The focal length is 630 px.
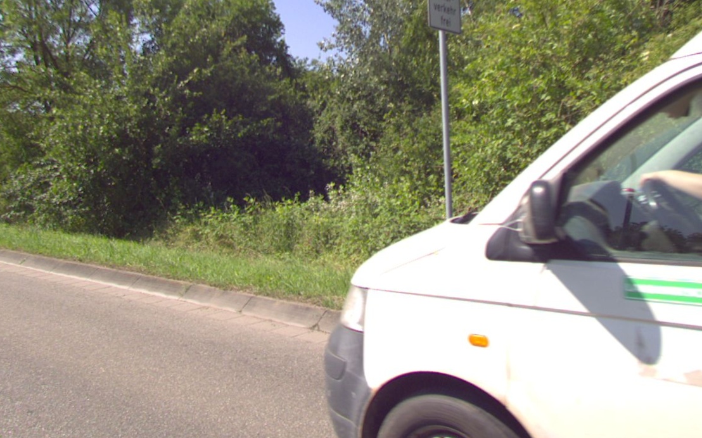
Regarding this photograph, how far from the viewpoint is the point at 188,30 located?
49.4 ft

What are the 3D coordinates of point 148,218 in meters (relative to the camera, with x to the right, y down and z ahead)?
(-4.72, -0.01, 14.36)

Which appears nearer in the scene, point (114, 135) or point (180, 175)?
point (114, 135)

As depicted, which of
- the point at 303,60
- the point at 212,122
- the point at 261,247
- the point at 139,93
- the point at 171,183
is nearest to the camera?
the point at 261,247

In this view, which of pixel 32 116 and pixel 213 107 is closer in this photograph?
pixel 213 107

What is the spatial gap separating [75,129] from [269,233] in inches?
200

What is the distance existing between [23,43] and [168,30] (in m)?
5.14

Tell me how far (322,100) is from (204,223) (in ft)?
30.1

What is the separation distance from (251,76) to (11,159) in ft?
28.0

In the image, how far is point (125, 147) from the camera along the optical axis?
14.1 metres

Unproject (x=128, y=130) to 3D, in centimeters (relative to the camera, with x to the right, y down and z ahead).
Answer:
(-505, -193, 1381)

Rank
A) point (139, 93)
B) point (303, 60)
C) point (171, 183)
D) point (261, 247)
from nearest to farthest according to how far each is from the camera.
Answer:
point (261, 247)
point (139, 93)
point (171, 183)
point (303, 60)

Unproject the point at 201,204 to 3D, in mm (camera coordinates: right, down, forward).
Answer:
(-3574, -328, 14773)

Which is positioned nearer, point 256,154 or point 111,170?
point 111,170

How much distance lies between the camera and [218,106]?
1758 cm

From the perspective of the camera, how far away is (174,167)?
46.8 feet

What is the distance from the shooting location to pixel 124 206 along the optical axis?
14.1 m

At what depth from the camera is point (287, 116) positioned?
20.4 metres

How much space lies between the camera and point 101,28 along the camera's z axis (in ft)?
49.0

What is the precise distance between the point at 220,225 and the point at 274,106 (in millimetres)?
9687

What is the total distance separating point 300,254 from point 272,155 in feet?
32.7

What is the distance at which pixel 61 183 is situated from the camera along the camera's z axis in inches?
625

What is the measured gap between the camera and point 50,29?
14789 millimetres
